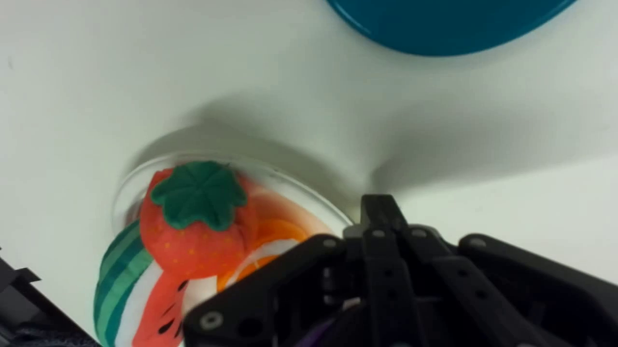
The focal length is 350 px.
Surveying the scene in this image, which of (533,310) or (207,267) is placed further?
(207,267)

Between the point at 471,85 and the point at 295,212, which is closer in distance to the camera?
the point at 471,85

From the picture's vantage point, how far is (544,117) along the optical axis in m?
0.142

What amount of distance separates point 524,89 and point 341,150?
80 mm

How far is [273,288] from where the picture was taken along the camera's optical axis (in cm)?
9.7

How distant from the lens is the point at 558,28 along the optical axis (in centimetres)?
12.3

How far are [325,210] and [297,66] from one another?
7.1 cm

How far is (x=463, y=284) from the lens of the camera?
0.093m

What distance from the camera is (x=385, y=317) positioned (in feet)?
0.257

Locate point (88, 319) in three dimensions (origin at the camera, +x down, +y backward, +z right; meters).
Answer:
(0.149, -0.366, -0.230)

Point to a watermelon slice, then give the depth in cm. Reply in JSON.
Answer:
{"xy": [134, 299], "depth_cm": 17.7}

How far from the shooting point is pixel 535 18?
117 millimetres

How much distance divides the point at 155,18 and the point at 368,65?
0.315ft

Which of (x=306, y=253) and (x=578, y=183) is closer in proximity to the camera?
(x=306, y=253)

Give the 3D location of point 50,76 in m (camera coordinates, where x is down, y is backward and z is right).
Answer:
(-0.052, -0.189, -0.138)

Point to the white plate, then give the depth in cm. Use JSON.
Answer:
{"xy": [316, 206], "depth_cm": 17.8}

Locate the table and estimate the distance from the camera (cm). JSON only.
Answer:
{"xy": [73, 97], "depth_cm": 19.3}

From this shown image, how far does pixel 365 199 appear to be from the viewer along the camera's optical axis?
0.165m

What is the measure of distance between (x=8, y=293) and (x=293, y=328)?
41.0cm

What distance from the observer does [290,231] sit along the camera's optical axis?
185mm
